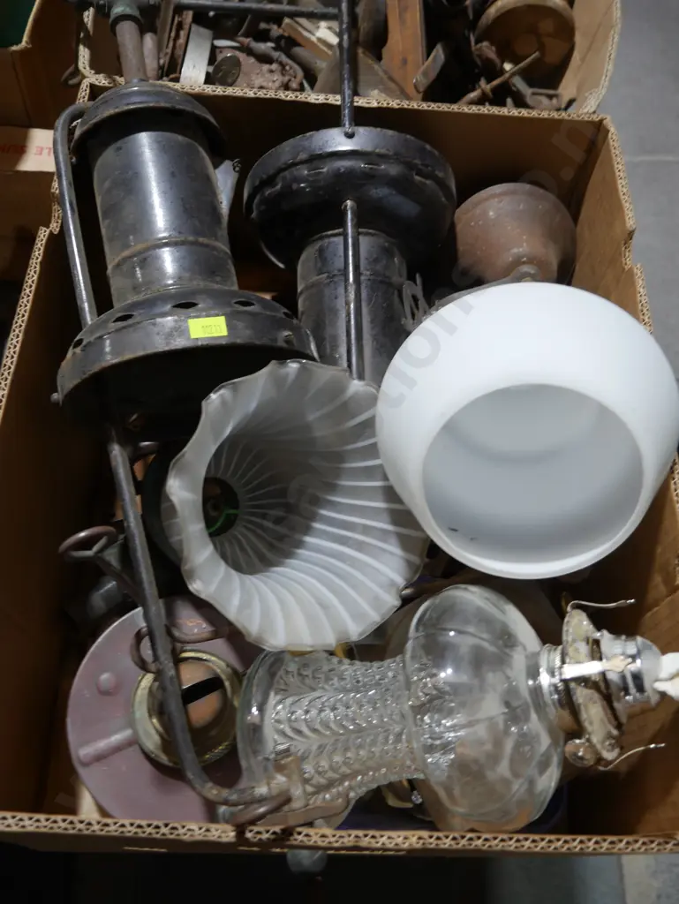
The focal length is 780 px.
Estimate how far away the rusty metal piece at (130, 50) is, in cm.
61.0
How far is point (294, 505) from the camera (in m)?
0.423
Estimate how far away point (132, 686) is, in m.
0.477
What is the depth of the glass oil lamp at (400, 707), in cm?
43.6
